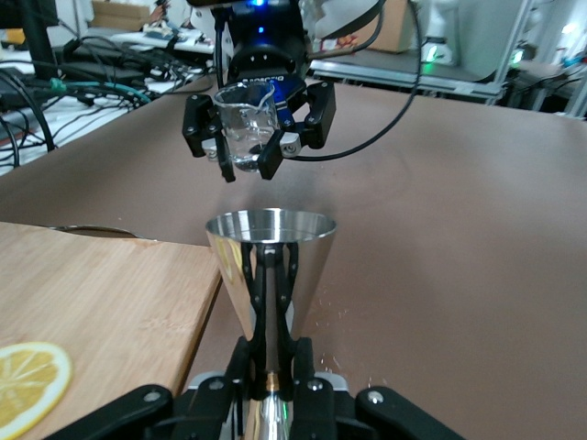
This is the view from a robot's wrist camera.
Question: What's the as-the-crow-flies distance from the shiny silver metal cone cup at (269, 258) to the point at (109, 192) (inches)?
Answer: 14.6 in

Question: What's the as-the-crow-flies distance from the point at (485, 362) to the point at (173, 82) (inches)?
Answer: 39.1 in

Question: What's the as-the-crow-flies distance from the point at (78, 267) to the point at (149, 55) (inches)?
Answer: 36.1 in

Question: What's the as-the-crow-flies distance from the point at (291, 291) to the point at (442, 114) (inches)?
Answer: 40.2 in

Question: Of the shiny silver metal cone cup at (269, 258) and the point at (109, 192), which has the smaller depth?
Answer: the shiny silver metal cone cup at (269, 258)

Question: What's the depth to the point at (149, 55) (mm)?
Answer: 996 mm

